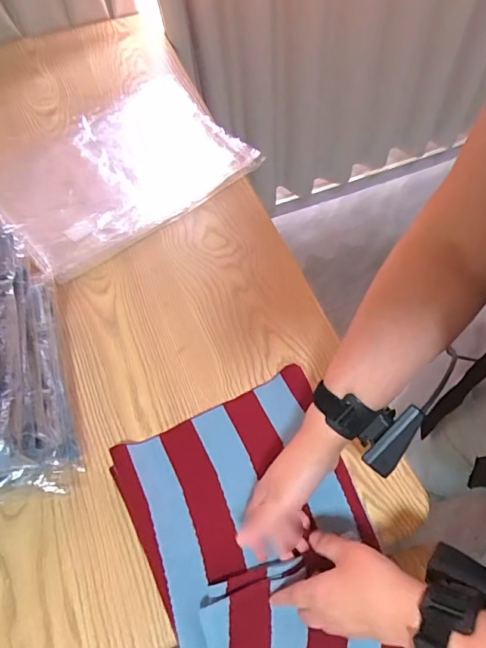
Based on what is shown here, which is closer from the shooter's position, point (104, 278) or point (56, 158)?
point (104, 278)

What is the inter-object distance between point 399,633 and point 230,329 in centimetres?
40.2

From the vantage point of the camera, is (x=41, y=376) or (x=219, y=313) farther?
(x=219, y=313)

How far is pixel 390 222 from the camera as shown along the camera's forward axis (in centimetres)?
181.9

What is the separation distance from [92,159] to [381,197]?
131.6 cm

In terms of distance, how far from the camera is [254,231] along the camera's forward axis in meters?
0.731

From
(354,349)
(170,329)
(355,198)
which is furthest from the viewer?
(355,198)

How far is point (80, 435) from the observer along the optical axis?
1.793ft

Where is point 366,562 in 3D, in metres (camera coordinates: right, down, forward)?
(0.099, 0.191, 0.350)

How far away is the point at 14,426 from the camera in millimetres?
417

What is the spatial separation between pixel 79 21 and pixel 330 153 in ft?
3.046

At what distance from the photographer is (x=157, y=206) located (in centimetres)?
74.9

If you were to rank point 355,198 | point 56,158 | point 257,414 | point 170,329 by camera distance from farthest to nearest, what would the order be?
point 355,198
point 56,158
point 170,329
point 257,414

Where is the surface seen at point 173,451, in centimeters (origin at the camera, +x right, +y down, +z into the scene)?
(-8.0, 14.8, 52.5)

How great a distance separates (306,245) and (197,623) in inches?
59.40

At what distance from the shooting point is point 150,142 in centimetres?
83.7

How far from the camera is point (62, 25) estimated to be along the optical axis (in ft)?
3.503

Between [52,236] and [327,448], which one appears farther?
[52,236]

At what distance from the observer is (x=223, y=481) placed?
0.500 meters

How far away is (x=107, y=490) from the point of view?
1.665 ft

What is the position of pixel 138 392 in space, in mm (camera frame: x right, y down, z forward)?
(-132, 88, 578)

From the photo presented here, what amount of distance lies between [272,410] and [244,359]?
84mm

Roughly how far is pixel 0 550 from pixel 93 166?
2.008 ft
